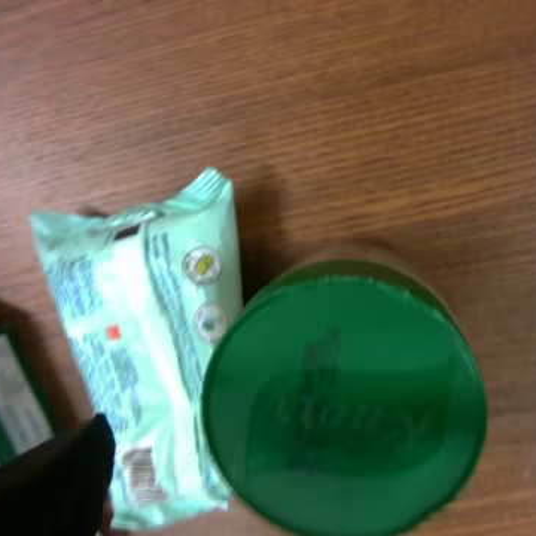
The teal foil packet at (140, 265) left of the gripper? yes
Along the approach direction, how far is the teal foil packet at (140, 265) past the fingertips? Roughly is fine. 0.08 m forward.
